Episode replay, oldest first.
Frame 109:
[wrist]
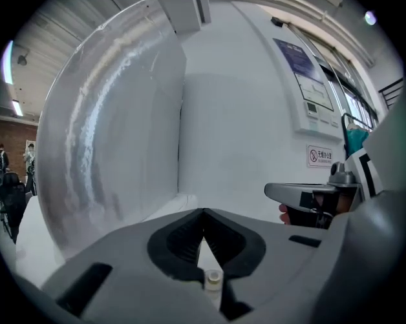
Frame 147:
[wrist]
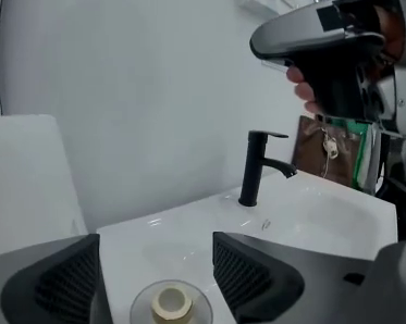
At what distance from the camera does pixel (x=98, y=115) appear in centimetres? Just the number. 24.8
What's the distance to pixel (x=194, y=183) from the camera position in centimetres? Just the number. 42.3
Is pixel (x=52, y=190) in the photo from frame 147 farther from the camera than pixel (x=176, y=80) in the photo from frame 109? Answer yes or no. No.
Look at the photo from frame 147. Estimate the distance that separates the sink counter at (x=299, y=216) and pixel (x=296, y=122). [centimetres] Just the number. 37.8
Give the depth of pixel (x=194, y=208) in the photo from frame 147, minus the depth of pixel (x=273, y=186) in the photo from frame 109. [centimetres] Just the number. 24.0
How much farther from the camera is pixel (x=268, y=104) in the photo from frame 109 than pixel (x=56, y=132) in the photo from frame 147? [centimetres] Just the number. 21.2
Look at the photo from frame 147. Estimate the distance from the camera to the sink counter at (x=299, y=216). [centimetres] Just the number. 48.1
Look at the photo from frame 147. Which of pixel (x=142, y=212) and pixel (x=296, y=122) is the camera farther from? pixel (x=296, y=122)
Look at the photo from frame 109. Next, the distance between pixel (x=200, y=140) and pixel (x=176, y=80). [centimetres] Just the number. 26.4
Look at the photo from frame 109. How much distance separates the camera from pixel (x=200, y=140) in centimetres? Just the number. 42.6
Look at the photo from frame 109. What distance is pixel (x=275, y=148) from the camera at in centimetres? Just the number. 38.2
